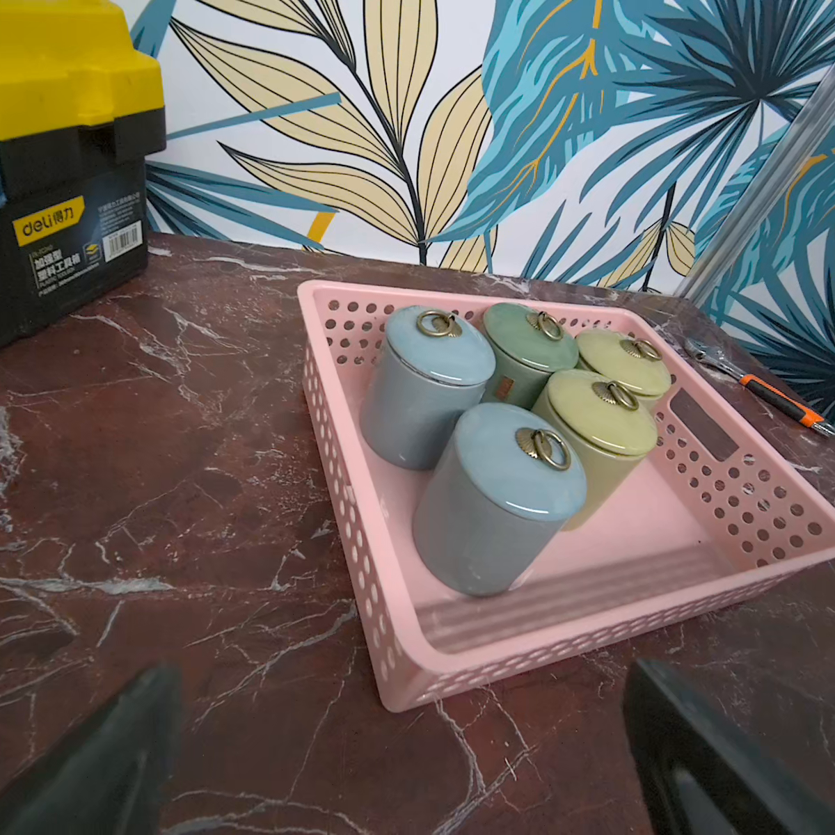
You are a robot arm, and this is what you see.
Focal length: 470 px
From the wrist camera view, how far is the pink basket at x=715, y=520 from the fingertips, in centimetres?
about 39.4 centimeters
Is the light blue tea canister at x=436, y=358 found on the right side of the jaws from the camera's view?
yes
Along the gripper's axis, how far is the light blue tea canister at x=436, y=358 ahead of the jaws, in centimetres?
about 22.0 centimeters
